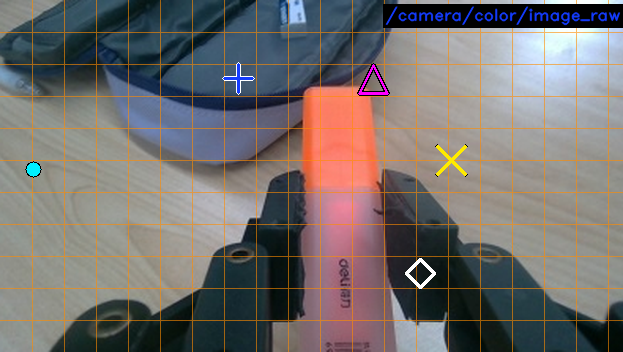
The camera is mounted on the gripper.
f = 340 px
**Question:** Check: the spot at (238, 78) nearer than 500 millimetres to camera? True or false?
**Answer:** True.

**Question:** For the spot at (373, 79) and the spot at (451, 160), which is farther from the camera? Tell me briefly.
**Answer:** the spot at (373, 79)

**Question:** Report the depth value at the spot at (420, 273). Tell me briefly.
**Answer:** The depth is 75 millimetres.

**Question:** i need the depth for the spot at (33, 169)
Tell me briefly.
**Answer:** The spot at (33, 169) sits about 192 millimetres away.

